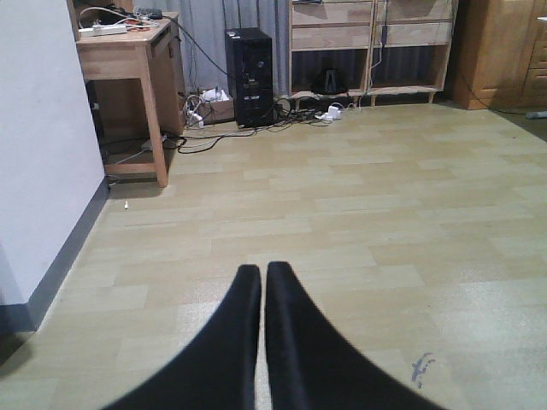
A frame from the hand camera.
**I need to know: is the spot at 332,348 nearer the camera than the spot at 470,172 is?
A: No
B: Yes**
B

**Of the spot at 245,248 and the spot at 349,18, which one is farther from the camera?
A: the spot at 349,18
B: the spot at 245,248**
A

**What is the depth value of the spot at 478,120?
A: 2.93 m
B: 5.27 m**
A

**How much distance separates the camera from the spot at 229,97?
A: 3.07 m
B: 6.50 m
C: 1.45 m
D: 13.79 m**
A

